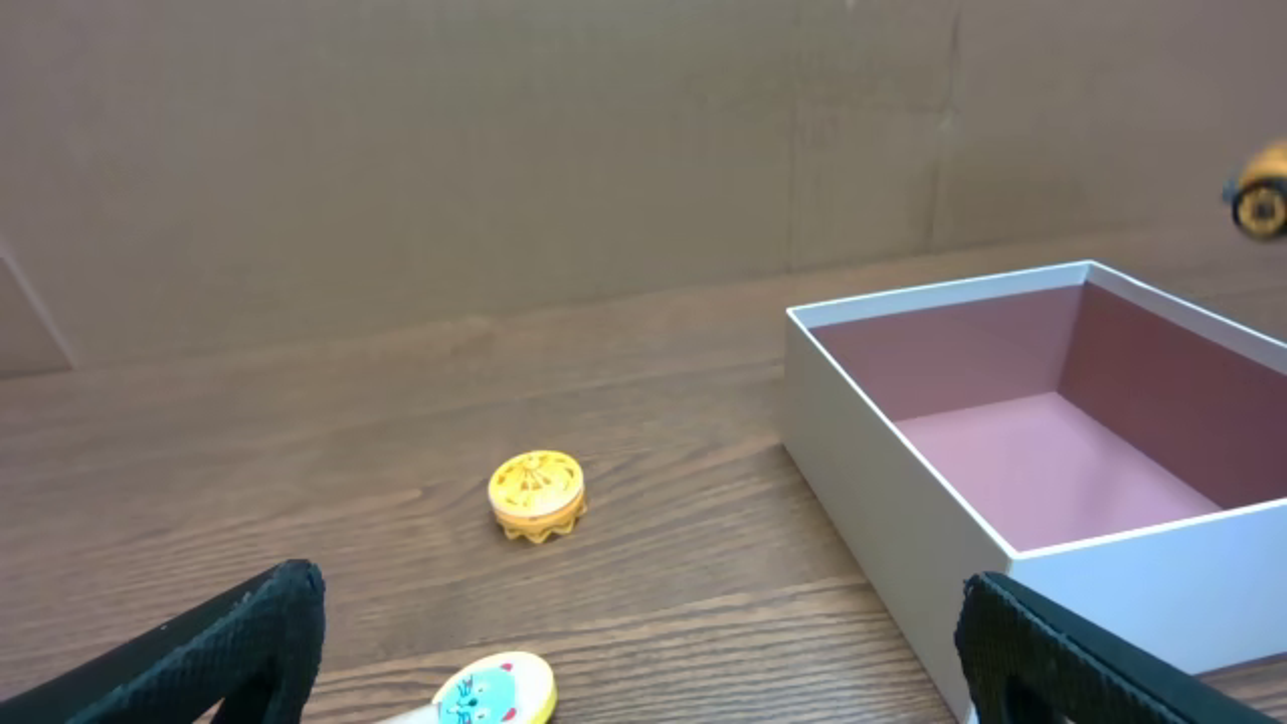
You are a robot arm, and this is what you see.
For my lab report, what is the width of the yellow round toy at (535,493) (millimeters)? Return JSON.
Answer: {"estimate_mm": 49}
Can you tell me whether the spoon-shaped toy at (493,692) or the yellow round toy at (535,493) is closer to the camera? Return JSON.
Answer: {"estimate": "spoon-shaped toy"}
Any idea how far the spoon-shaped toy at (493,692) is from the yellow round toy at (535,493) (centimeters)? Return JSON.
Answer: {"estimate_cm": 10.8}
